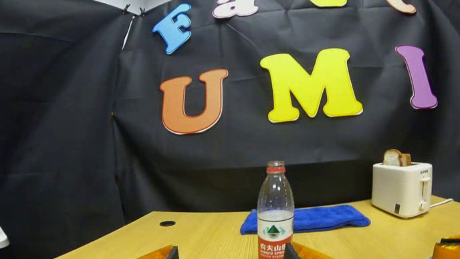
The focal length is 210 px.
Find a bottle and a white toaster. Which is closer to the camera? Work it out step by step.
Bottle: at (275, 203), depth: about 29.7 cm
White toaster: at (400, 181), depth: about 41.1 cm
Compare the depths: 29.7 < 41.1
Closer: bottle
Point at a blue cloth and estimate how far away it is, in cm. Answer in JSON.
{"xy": [323, 218], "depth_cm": 49.5}
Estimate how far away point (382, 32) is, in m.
0.550
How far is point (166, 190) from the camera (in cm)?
78.6
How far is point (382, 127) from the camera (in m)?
0.588
